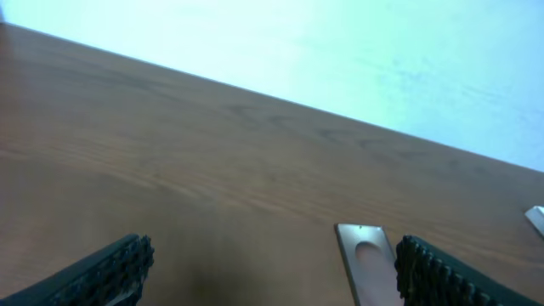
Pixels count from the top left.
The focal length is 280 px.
In this photo, of the spot at pixel column 491, row 291 and the spot at pixel column 253, row 70, the one closer to the camera is the spot at pixel column 491, row 291.
Of the spot at pixel column 114, row 35 and the spot at pixel column 523, row 150, the camera is closer to the spot at pixel column 114, row 35.
The real-world distance between the spot at pixel column 114, row 35 and the spot at pixel column 454, row 178 is approximately 81 centimeters.
The spot at pixel column 523, row 150 and the spot at pixel column 253, row 70 are 74 centimeters apart.
Between the spot at pixel column 418, row 111 and the spot at pixel column 491, row 291, the distance is 69 centimeters.
